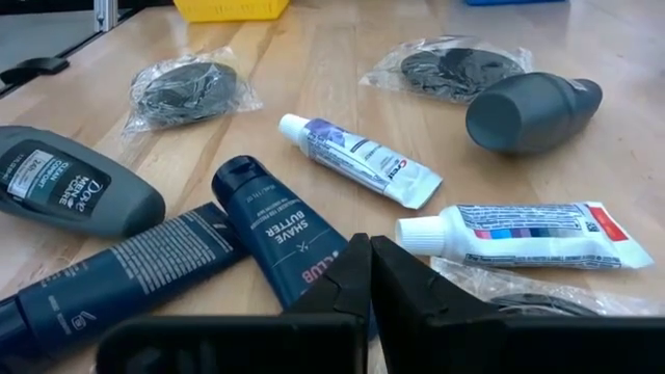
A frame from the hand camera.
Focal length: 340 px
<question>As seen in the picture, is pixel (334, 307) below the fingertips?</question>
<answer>Yes.</answer>
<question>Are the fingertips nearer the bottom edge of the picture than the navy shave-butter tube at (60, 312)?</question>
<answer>No.</answer>
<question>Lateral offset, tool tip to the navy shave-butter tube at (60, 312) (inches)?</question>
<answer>4.3 in left, approximately.</answer>
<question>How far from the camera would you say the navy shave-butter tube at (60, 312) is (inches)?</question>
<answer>That's 4.8 in.</answer>
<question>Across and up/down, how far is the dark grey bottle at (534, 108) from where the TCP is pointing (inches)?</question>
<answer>Approximately 3.6 in right and 1.4 in up.</answer>
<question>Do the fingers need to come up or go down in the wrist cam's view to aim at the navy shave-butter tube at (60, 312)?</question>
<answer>The answer is down.</answer>
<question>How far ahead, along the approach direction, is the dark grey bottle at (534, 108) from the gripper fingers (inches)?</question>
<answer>Approximately 3.1 in.</answer>
